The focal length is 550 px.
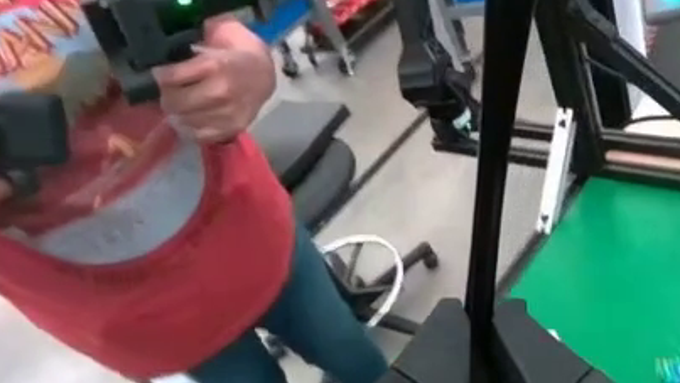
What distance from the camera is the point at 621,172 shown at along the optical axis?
64.9 cm

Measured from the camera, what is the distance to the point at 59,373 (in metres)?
2.399

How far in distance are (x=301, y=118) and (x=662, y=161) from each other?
44.46 inches

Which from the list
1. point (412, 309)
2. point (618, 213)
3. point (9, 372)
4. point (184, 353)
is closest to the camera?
point (618, 213)

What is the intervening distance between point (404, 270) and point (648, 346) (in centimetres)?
141.6

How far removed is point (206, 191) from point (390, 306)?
48.85 inches

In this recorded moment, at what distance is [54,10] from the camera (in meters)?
0.539

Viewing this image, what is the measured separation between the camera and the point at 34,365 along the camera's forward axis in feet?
8.318

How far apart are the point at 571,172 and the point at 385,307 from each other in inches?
43.84

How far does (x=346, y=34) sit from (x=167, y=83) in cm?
353.3

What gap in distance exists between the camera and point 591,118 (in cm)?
63.4

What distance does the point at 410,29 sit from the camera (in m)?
0.764

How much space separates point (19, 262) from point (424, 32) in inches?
22.16

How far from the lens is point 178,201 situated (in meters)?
0.700

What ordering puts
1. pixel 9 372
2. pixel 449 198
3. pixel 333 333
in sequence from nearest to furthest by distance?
pixel 333 333 < pixel 449 198 < pixel 9 372

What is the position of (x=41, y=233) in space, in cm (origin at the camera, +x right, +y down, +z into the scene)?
(-31.4, 4.7, 63.6)

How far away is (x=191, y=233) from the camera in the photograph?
734 millimetres

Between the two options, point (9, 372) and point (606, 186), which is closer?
point (606, 186)

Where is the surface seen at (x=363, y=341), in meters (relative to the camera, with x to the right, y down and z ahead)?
(0.055, 0.339, 1.229)

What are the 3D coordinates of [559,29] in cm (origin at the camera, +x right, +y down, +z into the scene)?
(23.2, -17.2, 56.6)

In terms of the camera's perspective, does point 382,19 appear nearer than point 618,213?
No

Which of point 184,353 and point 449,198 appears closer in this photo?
point 184,353

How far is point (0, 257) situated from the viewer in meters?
0.652
